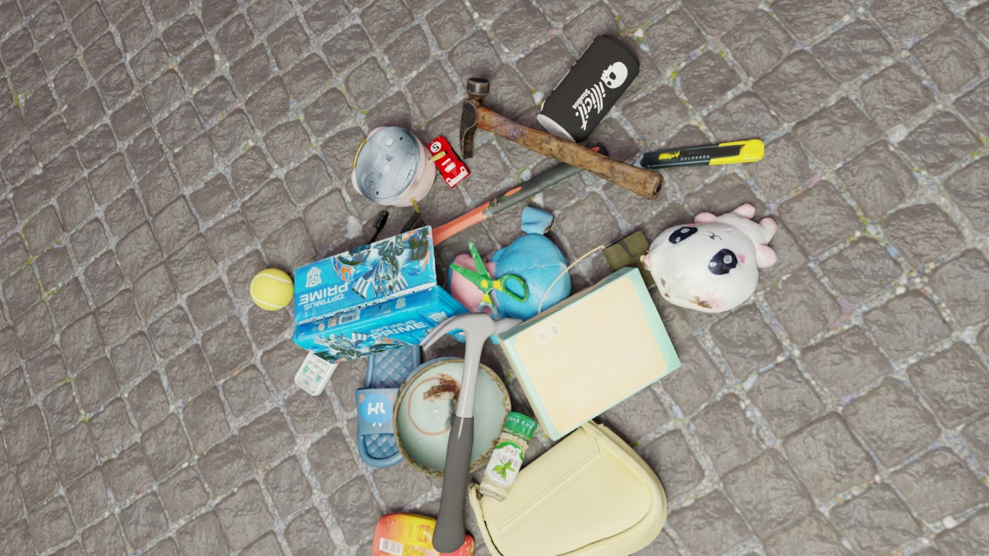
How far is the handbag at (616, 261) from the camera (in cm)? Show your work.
Edges: (560, 272), (653, 283)
Actual span parallel to the image plane: about 12.2 cm
Apparent span = sqrt((653 - 560)^2 + (283 - 272)^2) = 94 px
Focal length: about 710 px
Depth = focal length * actual span / apparent span = 710 * 12.2 / 94 = 92.1 cm
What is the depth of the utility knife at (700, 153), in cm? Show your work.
Edges: (636, 164), (764, 149)
Actual span parallel to the image plane: about 17.6 cm
Apparent span = sqrt((764 - 636)^2 + (164 - 149)^2) = 129 px
Depth = focal length * actual span / apparent span = 710 * 17.6 / 129 = 96.9 cm
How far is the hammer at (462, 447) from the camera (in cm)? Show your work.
Edges: (490, 316), (432, 545)
Actual span parallel to the image plane: about 29.7 cm
Apparent span = sqrt((490 - 432)^2 + (545 - 316)^2) = 236 px
Depth = focal length * actual span / apparent span = 710 * 29.7 / 236 = 89.4 cm
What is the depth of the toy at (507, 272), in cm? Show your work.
Edges: (449, 266), (568, 267)
Actual span parallel to the image plane: about 16.3 cm
Apparent span = sqrt((568 - 449)^2 + (267 - 266)^2) = 119 px
Depth = focal length * actual span / apparent span = 710 * 16.3 / 119 = 97.3 cm
